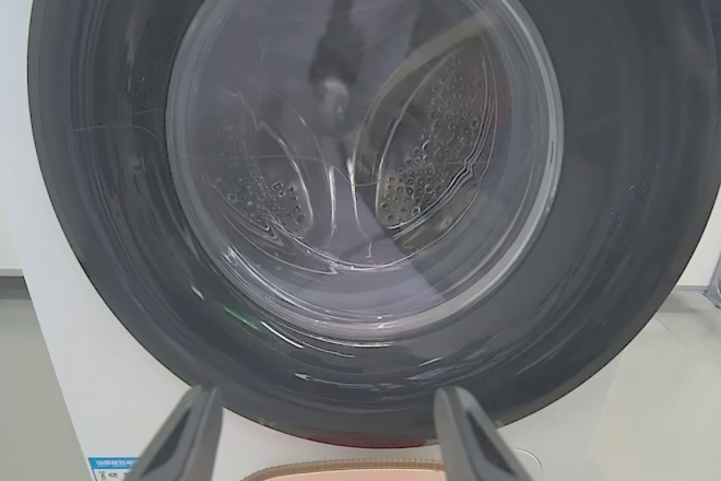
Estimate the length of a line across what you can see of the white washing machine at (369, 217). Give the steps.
Actual size ≈ 51.6 cm
Edge pixels: (8, 217), (707, 217)
Size in pixels = 707 - 8 = 699 px
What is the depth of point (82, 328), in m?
0.496
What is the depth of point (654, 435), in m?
0.819
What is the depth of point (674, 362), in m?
1.001
